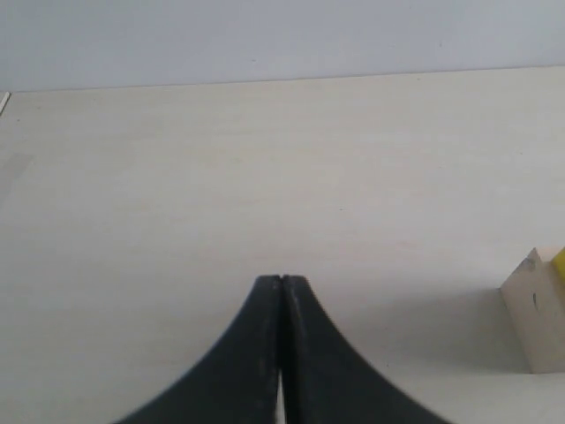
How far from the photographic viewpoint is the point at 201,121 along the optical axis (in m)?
0.584

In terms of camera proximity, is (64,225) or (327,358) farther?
(64,225)

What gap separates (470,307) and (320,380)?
395 mm

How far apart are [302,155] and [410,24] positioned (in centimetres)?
22.2

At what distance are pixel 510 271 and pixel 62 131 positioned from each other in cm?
56.0

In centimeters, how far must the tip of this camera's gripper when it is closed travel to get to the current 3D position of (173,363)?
31.4

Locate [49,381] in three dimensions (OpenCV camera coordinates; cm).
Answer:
(-20.4, 16.6, 38.7)

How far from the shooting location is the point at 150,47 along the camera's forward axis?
0.578 metres

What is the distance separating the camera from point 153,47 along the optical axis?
578mm

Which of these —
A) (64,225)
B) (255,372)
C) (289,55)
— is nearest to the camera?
(255,372)

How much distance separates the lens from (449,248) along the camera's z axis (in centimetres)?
45.6

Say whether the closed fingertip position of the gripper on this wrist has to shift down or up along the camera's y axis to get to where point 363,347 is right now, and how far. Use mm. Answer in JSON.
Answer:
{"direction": "down", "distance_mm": 109}

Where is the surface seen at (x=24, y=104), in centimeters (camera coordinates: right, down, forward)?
(-35.8, -12.3, 61.4)

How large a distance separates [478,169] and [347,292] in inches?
9.06

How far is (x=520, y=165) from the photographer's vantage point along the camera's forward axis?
20.53 inches

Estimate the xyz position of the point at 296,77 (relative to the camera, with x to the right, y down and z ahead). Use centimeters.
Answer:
(2.2, -16.7, 62.9)

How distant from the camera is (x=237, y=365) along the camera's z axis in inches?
2.92

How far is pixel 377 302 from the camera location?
42.2 cm

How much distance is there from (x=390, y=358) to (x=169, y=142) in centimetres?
36.4

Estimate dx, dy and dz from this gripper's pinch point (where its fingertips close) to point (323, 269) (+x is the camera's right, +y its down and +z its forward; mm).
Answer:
(42, 47, 325)

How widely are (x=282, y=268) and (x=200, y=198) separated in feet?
0.432

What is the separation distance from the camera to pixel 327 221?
1.578 ft

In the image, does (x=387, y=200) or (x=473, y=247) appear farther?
(x=387, y=200)

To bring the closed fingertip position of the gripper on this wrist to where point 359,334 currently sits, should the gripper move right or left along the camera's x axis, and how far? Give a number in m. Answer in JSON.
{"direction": "right", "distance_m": 0.071}

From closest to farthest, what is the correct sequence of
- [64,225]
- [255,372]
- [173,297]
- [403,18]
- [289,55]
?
1. [255,372]
2. [173,297]
3. [64,225]
4. [403,18]
5. [289,55]

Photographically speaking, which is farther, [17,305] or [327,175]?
[327,175]

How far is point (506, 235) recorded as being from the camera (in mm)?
464
